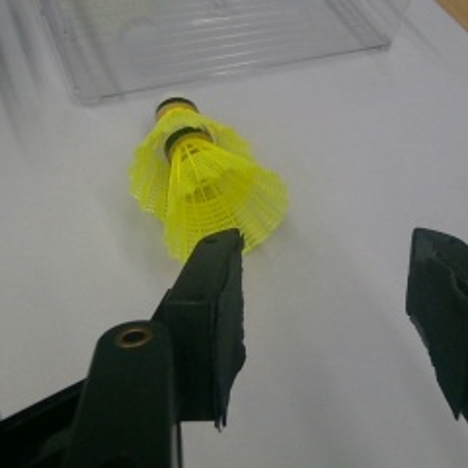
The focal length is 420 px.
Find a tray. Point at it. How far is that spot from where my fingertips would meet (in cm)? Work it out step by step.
Where the fingertips would meet: pixel (323, 266), depth ≈ 11.2 cm
Tray: pixel (209, 38), depth ≈ 32.0 cm
Ahead = object depth - fingertip depth = 32.0 - 11.2 = 20.8 cm
Right of the fingertips ≈ -6.9 cm
Down from the fingertips ≈ -15.8 cm
Straight-line distance = √(ahead² + right² + down²) = √(20.8² + (-6.9)² + (-15.8)²) = 27.0 cm
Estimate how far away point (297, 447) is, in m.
0.192
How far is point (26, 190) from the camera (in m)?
0.230
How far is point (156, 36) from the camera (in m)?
0.309
